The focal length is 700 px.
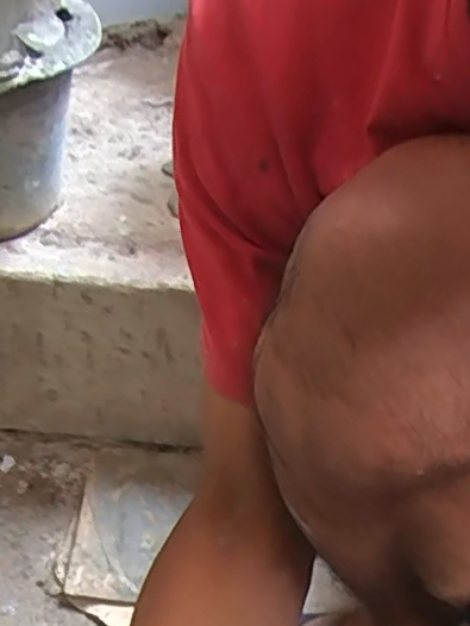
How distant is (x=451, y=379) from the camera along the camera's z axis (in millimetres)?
202

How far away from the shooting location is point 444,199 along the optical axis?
0.21 m

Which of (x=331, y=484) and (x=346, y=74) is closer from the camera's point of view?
(x=331, y=484)

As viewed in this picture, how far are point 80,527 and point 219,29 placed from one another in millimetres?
475

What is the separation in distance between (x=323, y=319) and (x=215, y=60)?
5.53 inches

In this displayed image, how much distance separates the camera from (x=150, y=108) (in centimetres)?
86.3

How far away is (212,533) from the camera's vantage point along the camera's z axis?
387 mm

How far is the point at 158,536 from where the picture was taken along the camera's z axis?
621mm

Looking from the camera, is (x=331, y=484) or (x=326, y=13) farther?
(x=326, y=13)

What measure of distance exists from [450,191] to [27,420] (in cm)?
57.8

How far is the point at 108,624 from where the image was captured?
576mm

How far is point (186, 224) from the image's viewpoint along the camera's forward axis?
367 mm

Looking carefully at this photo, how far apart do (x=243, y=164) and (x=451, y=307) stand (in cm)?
14.2

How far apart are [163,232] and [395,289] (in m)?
0.46

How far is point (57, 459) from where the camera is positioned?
711mm

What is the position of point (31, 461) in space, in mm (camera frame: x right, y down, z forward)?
(-217, 158, 716)

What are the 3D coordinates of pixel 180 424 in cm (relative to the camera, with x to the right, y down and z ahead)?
(-5.5, 11.3, 68.8)

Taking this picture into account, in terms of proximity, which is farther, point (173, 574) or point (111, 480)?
point (111, 480)

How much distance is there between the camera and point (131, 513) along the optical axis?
2.082 feet

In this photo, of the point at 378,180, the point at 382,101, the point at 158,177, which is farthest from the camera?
the point at 158,177

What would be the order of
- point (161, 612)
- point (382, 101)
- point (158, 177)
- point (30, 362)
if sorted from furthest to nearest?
point (158, 177)
point (30, 362)
point (161, 612)
point (382, 101)

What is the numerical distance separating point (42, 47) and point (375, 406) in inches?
18.24

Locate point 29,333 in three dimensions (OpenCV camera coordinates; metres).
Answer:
(-0.188, 0.020, 0.625)
